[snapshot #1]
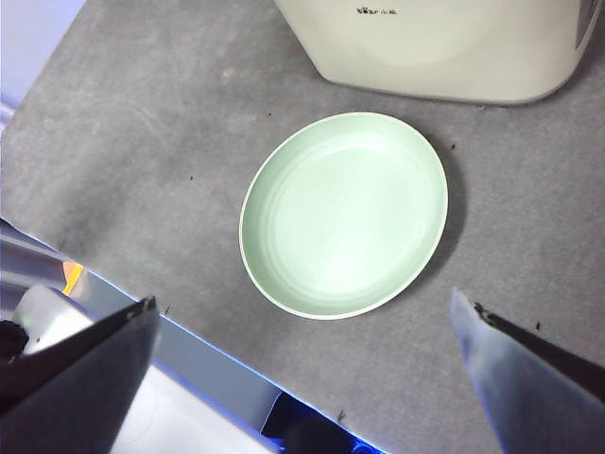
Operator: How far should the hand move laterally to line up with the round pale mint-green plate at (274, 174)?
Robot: Left: 3.5 cm
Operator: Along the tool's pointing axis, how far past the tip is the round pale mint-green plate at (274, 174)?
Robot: 30.2 cm
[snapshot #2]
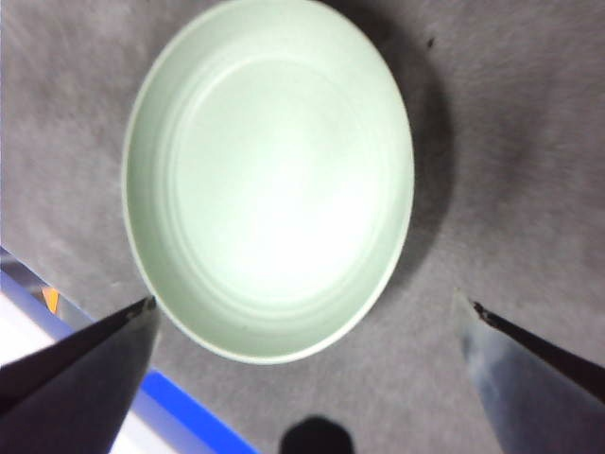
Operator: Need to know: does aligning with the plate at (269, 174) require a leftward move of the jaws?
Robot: Yes
